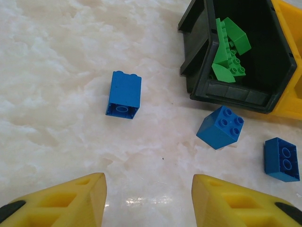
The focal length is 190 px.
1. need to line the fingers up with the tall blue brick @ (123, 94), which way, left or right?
left
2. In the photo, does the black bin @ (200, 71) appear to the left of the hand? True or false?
false
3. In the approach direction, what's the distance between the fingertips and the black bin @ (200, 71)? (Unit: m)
0.140
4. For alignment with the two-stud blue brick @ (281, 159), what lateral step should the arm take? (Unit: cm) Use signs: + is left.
-17.2
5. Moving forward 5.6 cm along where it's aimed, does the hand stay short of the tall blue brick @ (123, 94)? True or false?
true
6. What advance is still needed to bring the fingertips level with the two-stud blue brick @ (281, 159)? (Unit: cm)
12.0
